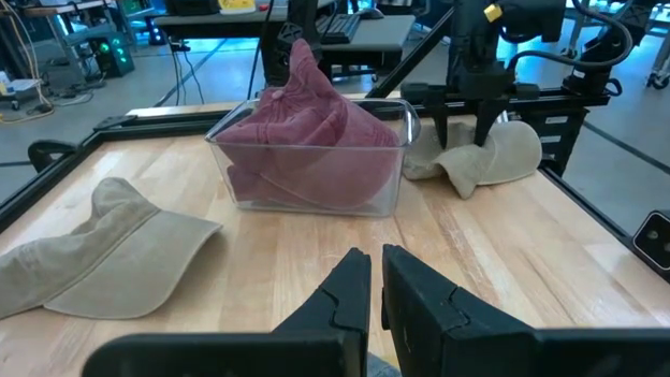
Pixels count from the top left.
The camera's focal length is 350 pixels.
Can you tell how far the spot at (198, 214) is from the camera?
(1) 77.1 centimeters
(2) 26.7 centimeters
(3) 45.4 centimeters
3
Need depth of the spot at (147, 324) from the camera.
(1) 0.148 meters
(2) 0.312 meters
2
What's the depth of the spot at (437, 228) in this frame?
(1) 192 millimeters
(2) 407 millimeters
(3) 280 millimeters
2
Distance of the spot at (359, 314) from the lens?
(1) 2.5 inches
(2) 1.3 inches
1
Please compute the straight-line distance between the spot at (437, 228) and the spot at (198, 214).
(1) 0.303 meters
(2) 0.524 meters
1
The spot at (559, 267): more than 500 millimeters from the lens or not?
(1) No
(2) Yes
1
